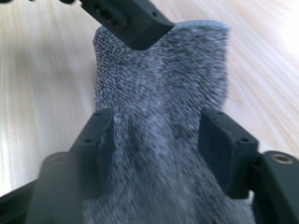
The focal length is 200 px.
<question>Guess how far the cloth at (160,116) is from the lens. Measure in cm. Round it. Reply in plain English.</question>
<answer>The cloth at (160,116) has a depth from the camera of 14 centimeters.</answer>
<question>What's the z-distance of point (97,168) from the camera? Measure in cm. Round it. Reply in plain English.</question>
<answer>Measured from the camera, point (97,168) is 7 centimeters away.</answer>
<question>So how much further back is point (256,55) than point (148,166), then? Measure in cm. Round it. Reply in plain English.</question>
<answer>The depth gap between point (148,166) and the farther point (256,55) is 6 centimeters.</answer>
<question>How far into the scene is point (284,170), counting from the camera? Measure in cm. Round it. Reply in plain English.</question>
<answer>From the viewpoint of this photo, point (284,170) is 6 centimeters away.</answer>
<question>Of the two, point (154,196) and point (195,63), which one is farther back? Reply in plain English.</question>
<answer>Measured from the camera, the farther of point (154,196) and point (195,63) is point (195,63).</answer>
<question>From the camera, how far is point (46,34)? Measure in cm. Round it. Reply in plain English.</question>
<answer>Point (46,34) has a depth from the camera of 21 centimeters.</answer>
